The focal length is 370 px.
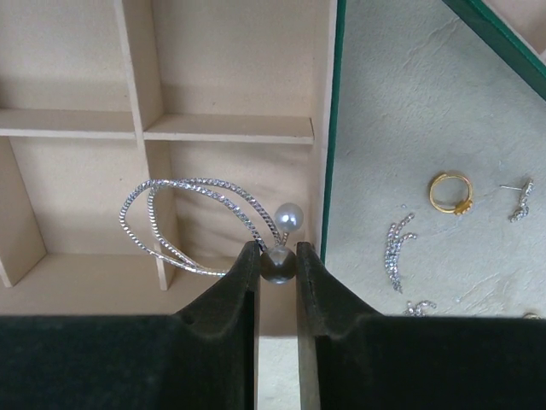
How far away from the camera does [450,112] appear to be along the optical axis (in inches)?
6.88

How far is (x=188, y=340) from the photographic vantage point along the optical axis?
0.040 metres

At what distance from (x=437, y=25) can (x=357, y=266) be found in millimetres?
131

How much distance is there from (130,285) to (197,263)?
1.38 inches

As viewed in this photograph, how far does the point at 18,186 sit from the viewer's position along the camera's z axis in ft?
0.623

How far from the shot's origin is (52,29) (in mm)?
159

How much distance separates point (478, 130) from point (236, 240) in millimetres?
135

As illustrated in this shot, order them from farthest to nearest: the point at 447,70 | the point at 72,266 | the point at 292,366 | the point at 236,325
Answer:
1. the point at 292,366
2. the point at 72,266
3. the point at 447,70
4. the point at 236,325

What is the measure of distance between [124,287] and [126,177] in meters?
0.056

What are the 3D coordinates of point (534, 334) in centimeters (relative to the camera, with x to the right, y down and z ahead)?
(2.3, 1.1, 3.2)

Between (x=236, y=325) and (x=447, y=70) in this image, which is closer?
(x=236, y=325)

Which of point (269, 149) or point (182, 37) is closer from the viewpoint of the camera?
point (182, 37)

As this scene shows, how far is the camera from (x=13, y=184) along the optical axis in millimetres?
186

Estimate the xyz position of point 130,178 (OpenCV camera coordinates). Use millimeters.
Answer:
(-73, -13, 191)

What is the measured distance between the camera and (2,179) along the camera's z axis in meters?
0.179

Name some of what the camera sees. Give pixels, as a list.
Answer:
- gold ring (450, 191)
- silvery wire hoop (188, 224)

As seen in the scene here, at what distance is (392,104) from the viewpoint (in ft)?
0.571

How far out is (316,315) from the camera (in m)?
0.075
